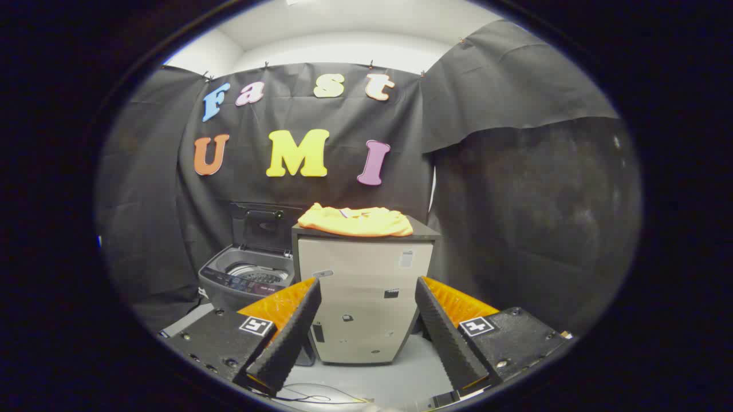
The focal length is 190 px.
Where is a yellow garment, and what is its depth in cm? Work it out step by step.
Pixel: (373, 222)
Opposite edges: (301, 217), (410, 225)
Size in pixels = √((410 − 301)² + (225 − 217)²) = 109 px
Real size ≈ 28.8 cm
Distance = focal length × real size / size in pixels = 190 × 28.8 / 109 = 50.2 cm
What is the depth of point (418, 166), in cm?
102.9
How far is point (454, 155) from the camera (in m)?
0.826
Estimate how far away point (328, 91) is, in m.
0.910
